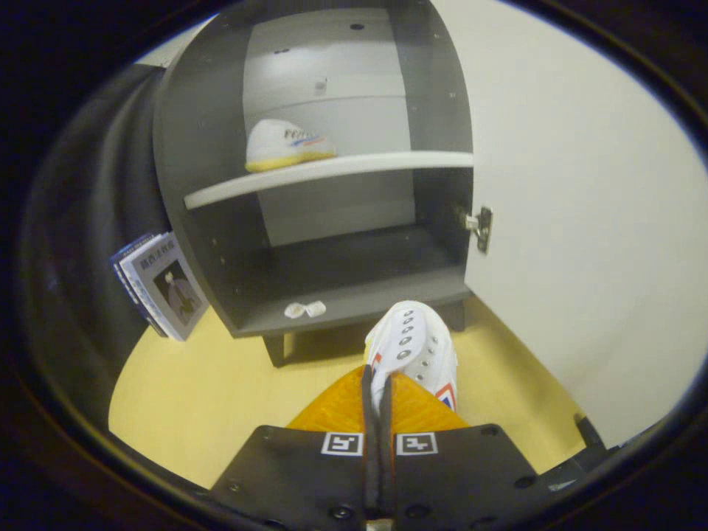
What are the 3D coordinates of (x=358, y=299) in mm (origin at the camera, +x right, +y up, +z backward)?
(5, -55, -335)

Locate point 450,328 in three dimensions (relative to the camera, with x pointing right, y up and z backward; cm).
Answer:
(17.8, -13.4, -40.8)

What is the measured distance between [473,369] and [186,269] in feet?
2.191

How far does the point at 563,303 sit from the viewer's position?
0.150 m

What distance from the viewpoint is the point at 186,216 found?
0.215 m

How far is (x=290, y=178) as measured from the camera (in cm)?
21.6

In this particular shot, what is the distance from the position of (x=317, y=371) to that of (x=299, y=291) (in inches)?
6.29

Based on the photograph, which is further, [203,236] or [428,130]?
[428,130]

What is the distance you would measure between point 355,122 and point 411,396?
0.521m

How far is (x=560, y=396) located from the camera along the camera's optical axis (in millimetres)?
218

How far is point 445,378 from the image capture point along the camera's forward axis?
0.133 metres

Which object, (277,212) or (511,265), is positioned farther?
(277,212)

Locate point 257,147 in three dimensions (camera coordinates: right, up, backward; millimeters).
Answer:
(-114, 154, -228)

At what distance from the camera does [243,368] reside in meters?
0.386

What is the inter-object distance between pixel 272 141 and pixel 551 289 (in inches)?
13.09

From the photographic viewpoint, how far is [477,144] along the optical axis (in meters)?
0.220

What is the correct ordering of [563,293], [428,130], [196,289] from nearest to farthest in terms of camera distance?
[563,293] → [428,130] → [196,289]

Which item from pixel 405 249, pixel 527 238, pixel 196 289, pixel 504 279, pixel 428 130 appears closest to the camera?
pixel 527 238

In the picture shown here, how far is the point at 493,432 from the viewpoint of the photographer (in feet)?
0.177

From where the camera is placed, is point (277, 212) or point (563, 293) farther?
point (277, 212)

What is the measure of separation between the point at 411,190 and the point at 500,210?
331mm

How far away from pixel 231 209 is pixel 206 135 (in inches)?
5.87

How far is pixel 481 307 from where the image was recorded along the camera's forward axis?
444 mm
